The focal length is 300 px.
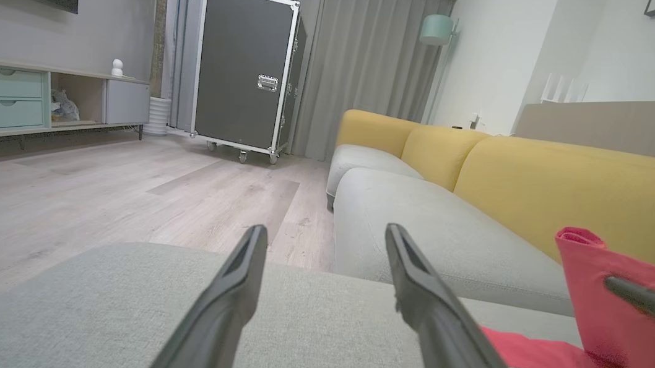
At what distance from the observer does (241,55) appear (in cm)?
239.8

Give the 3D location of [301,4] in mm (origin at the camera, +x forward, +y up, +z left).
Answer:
(3347, 1911, 276)

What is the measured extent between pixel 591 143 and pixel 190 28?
3.649 meters

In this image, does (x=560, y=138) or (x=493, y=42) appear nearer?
(x=560, y=138)

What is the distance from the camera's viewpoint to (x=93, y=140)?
2.251 meters

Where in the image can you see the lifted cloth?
[596, 308]

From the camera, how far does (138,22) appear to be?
275.8cm

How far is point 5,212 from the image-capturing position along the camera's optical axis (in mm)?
1028

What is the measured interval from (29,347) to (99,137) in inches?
106.84

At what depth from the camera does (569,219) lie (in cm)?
84.9

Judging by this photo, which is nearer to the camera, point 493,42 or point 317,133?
point 493,42

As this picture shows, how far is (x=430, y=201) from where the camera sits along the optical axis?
3.464 ft

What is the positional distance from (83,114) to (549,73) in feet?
9.783

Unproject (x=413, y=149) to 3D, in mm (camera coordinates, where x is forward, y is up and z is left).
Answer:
(2501, 273, -694)

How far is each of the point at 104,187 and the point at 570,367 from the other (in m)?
1.771

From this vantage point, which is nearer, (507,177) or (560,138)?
(507,177)

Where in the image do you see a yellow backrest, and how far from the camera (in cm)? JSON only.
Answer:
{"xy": [577, 184], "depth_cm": 86.9}

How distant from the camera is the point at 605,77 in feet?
5.065

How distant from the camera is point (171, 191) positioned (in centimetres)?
159.2
